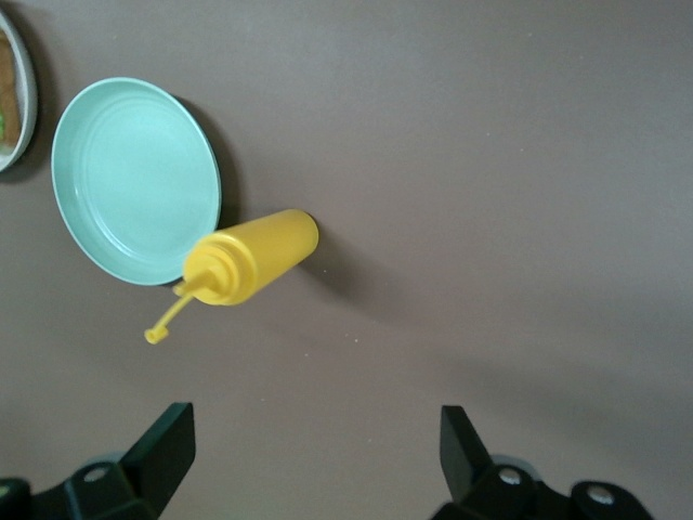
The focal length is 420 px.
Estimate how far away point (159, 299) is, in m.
0.460
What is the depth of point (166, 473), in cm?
12.7
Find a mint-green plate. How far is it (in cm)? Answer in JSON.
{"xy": [131, 179], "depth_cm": 42.8}
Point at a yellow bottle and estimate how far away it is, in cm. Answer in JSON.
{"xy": [252, 257], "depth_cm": 26.0}
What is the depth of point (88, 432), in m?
0.547
